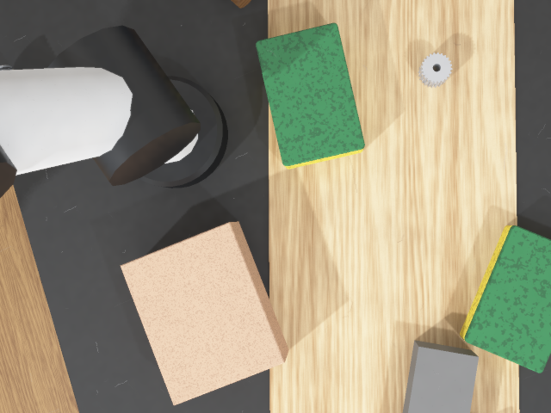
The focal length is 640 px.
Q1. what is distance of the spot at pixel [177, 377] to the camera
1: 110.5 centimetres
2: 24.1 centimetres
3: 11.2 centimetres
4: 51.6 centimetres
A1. 4

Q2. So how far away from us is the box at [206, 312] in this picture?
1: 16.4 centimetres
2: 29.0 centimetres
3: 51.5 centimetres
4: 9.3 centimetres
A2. 3

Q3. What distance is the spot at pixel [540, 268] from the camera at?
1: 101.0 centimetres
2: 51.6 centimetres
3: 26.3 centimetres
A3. 2

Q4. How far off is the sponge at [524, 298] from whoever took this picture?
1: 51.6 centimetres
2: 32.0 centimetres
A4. 1

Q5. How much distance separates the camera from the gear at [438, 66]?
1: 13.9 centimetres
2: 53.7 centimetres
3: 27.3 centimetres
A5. 2

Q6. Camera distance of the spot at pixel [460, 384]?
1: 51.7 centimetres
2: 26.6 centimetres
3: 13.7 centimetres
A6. 1

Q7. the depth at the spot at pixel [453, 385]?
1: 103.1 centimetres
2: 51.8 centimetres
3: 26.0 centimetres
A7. 2

